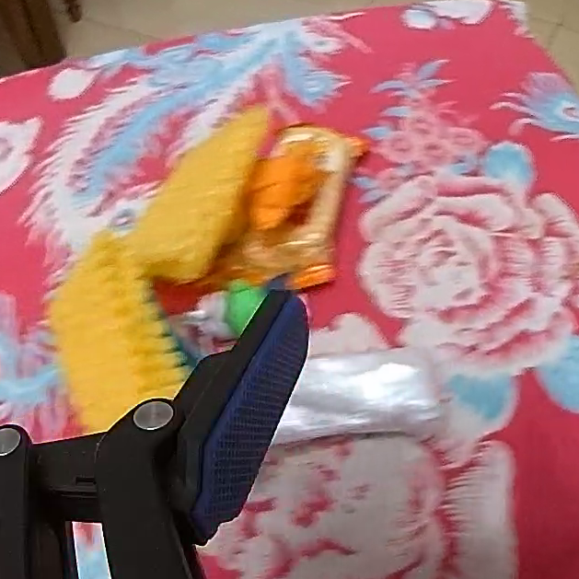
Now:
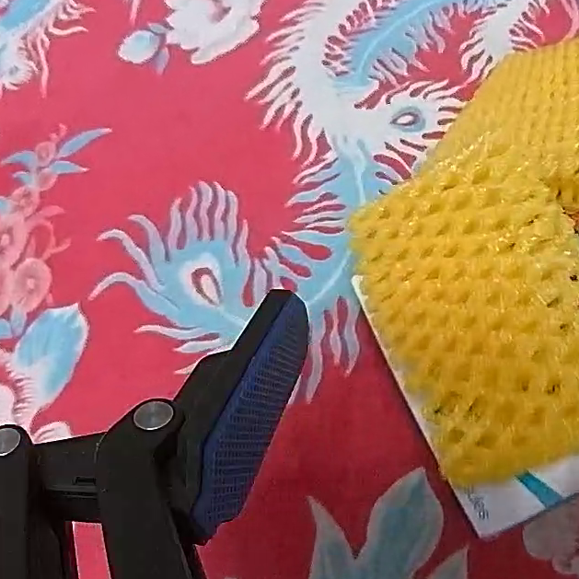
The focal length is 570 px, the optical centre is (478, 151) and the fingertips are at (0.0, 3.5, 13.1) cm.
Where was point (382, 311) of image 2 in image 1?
[69, 381]
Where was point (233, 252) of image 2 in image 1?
[10, 341]
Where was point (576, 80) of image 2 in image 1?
[195, 172]
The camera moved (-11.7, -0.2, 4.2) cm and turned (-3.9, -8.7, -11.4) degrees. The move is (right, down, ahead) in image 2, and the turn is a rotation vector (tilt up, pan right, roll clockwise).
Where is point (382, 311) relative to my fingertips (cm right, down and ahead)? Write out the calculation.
Match in image 1: (69, 381)
Lens distortion: too large to triangulate
Estimated depth ≈ 14.7 cm
Right of the camera ≈ -2.6 cm
Down from the camera ≈ 4.3 cm
Offset = (right, down, depth) − fingertips = (-2.6, 4.3, 14.7) − (0.0, 3.5, 13.1) = (-2.6, 0.8, 1.6) cm
Would closing now pinch that exact spot? maybe
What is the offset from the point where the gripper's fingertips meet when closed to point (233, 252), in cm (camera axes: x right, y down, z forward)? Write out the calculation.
Match in image 1: (10, 341)
Lens distortion: too large to triangulate
Estimated depth ≈ 18.6 cm
Right of the camera ≈ -8.7 cm
Down from the camera ≈ 3.6 cm
Offset = (right, down, depth) − fingertips = (-8.7, 3.6, 18.6) − (0.0, 3.5, 13.1) = (-8.7, 0.1, 5.5) cm
Would closing now pinch that exact spot? no
